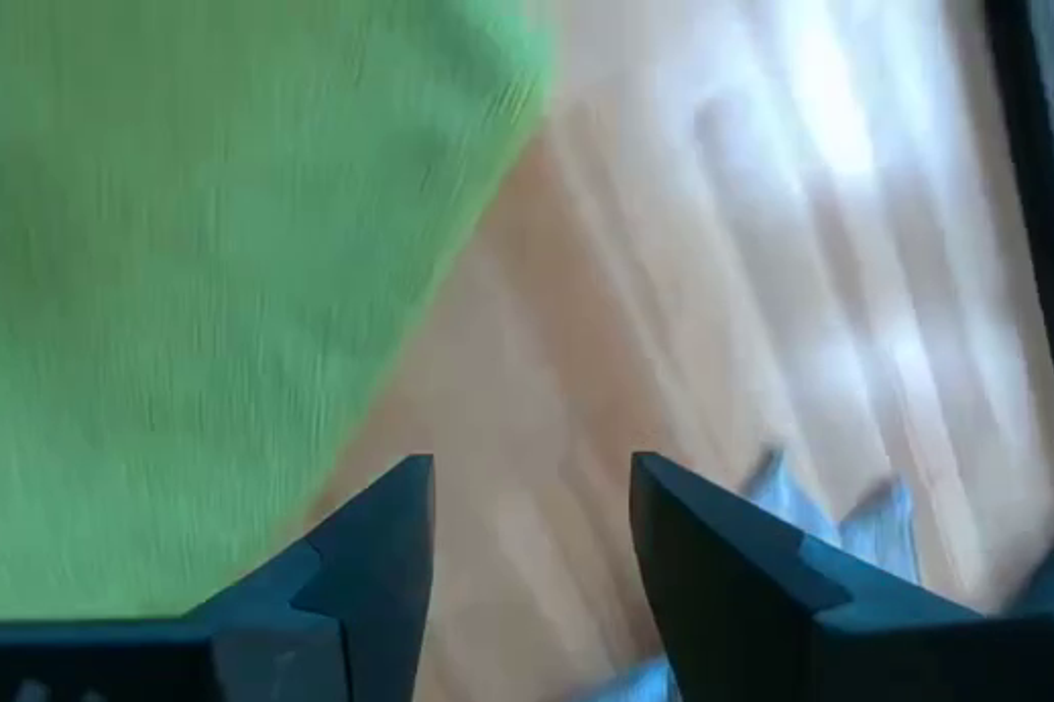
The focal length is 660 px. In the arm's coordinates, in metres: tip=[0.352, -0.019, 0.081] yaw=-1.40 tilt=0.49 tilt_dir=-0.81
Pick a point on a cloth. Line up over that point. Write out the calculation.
Cloth: pixel (155, 190)
Spot straight below the gripper: (384, 404)
Gap right in the image ≈ -0.058 m
Gap up in the image ≈ 0.057 m
Image right, in the arm's axes = (cos(yaw), sin(yaw)) = (cos(-1.40), sin(-1.40)) = (0.170, -0.985)
Image up, in the arm's axes = (-sin(yaw), cos(yaw)) = (0.985, 0.170)
Move = gap right × image right + gap up × image up = -0.058 × (0.170, -0.985) + 0.057 × (0.985, 0.170) = (0.046, 0.067) m
Goal = tip + move = (0.352, -0.019) + (0.046, 0.067) = (0.398, 0.048) m
Distance to move = √(0.046² + 0.067²) = 0.081 m
Lined up already (within 0.02 m)? 0.081 ≥ 0.02, so no
